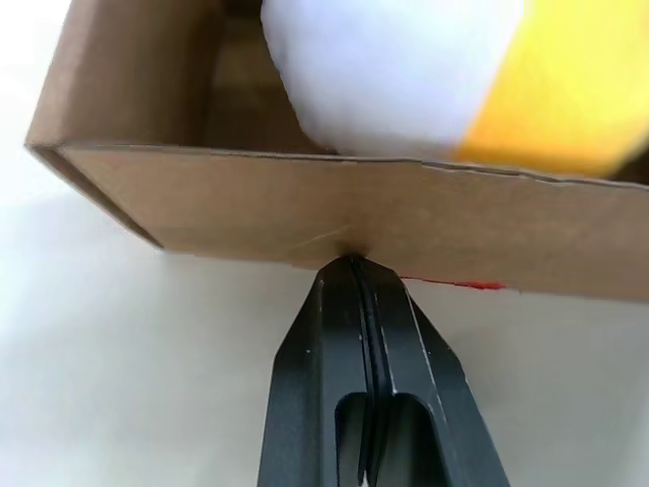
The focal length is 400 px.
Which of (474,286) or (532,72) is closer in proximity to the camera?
(532,72)

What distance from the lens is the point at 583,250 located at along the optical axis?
0.245 ft

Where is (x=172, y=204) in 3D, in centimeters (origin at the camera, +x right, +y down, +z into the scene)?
(-2.9, -0.8, 7.5)

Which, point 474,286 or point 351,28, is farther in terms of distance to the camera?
point 474,286

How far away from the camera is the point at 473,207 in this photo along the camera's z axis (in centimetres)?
6.5

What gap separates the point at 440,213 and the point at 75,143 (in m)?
0.060

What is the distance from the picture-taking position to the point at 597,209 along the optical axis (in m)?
0.061

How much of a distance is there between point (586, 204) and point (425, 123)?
1.18 inches

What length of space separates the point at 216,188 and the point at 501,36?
0.055 m

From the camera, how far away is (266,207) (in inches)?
2.91

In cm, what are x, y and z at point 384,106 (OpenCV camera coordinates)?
(1.1, -2.6, 7.3)

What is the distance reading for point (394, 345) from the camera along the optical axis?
2.49 inches

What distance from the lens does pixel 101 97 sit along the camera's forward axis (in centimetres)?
7.0

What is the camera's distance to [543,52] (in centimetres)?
6.7

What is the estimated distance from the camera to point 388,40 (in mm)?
68

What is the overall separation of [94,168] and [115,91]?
0.018 meters

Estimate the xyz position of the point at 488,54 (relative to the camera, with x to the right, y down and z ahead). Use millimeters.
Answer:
(28, -33, 68)

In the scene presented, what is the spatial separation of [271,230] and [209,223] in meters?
0.013

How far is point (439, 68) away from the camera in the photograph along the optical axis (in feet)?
0.226

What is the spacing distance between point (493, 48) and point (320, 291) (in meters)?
0.052
